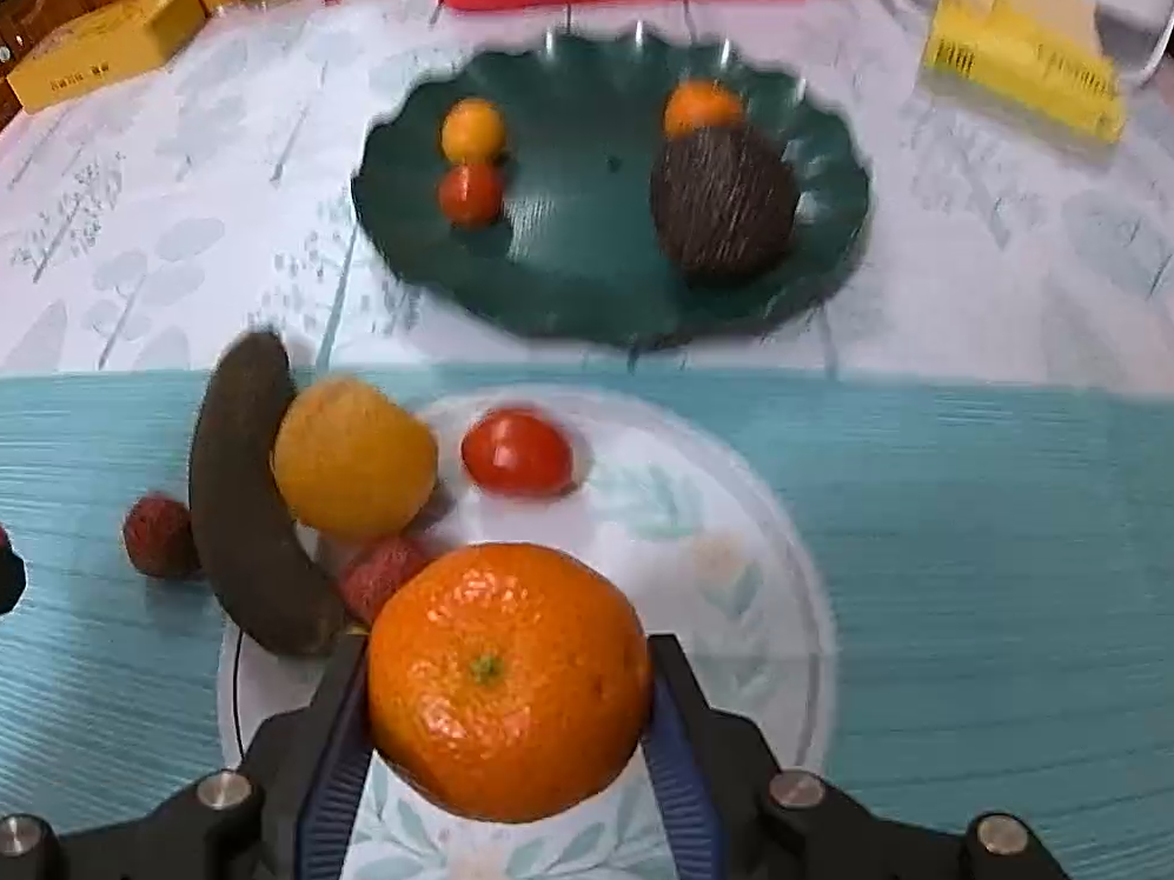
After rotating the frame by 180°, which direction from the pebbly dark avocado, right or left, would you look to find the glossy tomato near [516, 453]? right
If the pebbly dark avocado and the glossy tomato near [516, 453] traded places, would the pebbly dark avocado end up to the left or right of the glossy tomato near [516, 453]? left
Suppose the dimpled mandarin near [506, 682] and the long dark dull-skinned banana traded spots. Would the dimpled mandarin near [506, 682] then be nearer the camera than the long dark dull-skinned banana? no
